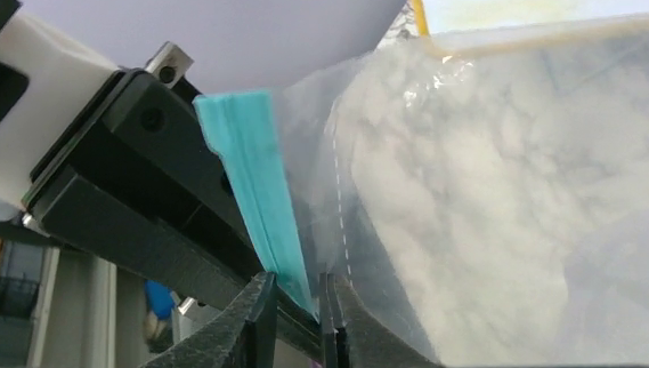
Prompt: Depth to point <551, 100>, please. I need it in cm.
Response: 44.5

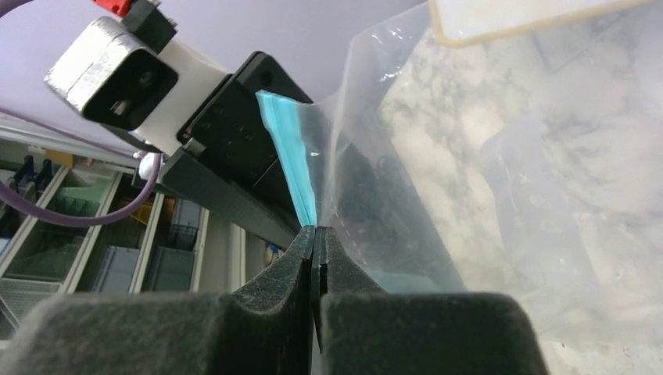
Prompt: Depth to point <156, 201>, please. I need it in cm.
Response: 242.8

